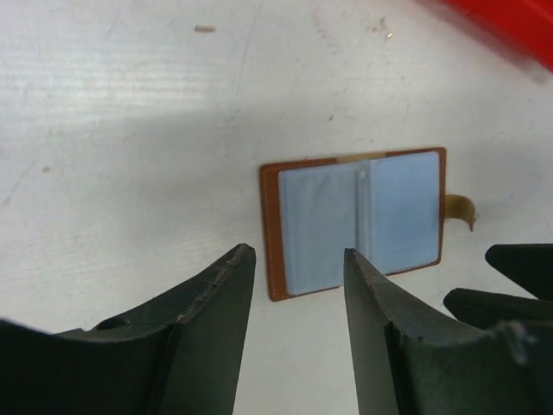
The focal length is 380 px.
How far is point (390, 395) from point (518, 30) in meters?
0.302

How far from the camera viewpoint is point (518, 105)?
0.316 m

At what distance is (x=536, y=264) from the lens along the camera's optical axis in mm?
229

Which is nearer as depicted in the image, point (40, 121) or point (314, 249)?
point (40, 121)

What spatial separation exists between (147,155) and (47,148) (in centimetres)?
5.3

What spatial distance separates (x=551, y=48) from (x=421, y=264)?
19.8 centimetres

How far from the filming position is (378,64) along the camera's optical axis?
271 mm

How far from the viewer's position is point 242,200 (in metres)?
0.264

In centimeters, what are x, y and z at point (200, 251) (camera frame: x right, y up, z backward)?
(-5.1, -3.0, -26.4)

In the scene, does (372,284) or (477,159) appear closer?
(372,284)

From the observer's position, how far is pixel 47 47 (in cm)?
21.5

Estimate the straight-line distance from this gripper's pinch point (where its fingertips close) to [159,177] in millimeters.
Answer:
132

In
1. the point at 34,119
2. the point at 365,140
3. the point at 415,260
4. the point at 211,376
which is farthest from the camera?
the point at 415,260

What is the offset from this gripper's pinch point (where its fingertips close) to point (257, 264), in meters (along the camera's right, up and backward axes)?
(-0.022, -0.023, -0.128)

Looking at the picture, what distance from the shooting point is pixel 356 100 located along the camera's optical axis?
272 millimetres

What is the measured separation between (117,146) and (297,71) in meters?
0.126

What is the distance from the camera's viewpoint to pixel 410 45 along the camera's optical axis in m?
0.274

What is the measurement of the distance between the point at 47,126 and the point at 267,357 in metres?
0.219

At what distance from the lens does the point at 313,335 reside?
30.6cm

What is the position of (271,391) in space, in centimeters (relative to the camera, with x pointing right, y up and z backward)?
(-0.3, -15.1, -30.7)

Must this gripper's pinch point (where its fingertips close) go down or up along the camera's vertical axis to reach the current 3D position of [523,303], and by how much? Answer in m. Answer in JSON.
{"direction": "down", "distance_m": 0.029}

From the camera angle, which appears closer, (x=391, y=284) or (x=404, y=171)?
(x=391, y=284)

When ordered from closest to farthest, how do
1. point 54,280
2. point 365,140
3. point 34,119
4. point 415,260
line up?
point 34,119, point 54,280, point 365,140, point 415,260

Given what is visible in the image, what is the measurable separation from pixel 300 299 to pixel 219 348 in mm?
203

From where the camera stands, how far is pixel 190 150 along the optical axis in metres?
0.247

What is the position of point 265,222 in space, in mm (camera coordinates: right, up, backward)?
(-7, -11, -270)

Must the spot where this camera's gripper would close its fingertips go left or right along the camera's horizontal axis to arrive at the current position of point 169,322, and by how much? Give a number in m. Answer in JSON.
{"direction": "left", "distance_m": 0.030}
